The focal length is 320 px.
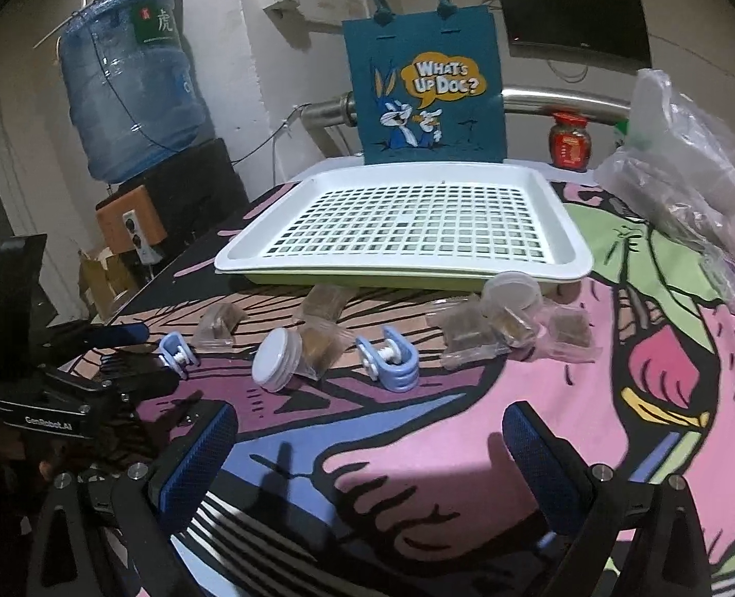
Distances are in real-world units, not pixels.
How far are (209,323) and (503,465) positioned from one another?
21.8 cm

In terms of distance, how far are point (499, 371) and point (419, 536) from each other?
0.102 m

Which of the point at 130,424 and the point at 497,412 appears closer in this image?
the point at 497,412

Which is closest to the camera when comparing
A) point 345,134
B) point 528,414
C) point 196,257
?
point 528,414

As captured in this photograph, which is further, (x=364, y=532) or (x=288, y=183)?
(x=288, y=183)

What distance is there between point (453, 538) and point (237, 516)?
10.4 cm

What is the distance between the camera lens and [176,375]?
0.167m

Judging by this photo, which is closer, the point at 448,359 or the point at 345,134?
the point at 448,359

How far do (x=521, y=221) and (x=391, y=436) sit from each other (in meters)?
0.242

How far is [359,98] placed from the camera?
48.1 centimetres

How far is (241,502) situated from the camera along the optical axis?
0.418 ft

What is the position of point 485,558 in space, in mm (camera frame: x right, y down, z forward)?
(49, 106, 90)

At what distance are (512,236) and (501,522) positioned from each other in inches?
9.07

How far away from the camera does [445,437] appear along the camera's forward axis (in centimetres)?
14.3

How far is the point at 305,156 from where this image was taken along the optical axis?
2.160ft

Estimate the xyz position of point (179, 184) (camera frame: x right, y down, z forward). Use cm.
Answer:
(-32.8, -20.4, 45.8)

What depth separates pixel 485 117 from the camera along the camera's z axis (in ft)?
1.401

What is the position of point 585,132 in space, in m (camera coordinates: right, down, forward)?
(0.376, -0.292, 0.395)

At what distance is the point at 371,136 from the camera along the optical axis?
52.3 centimetres

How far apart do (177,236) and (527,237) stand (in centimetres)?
51.8

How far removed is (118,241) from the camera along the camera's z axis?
0.462m

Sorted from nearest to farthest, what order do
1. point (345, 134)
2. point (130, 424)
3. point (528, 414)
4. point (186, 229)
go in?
point (528, 414) → point (130, 424) → point (186, 229) → point (345, 134)

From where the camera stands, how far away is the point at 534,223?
27.6 cm
